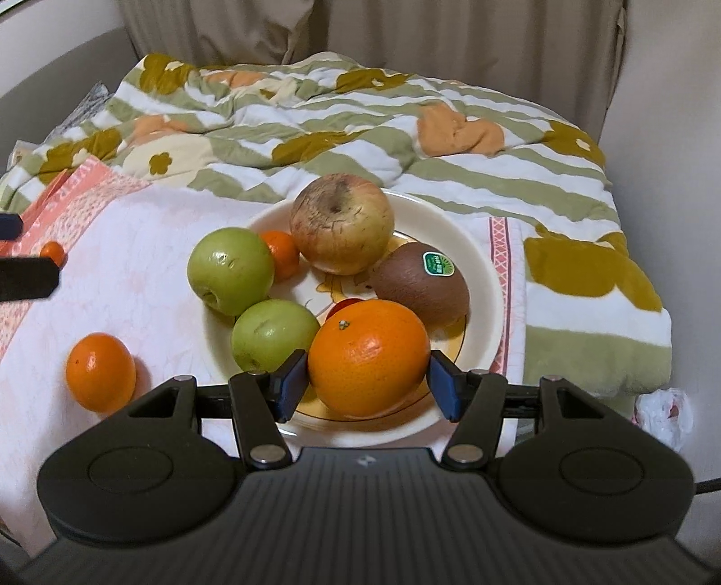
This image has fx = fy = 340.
What is the distance between the camera and the green fruit at [231, 271]? The green fruit at [231, 271] sits about 18.3 cm away.
Find the real distance, not the image one, between the green fruit at [231, 271] and the brown kiwi at [434, 291]. It comes to 12.1 cm.
Between the large orange at [369, 356] and the plate at [472, 340], what's the distance? That's roughly 11.0 cm.
Before the grasp: does the large orange at [369, 356] fit within a 2 cm grip aperture? no
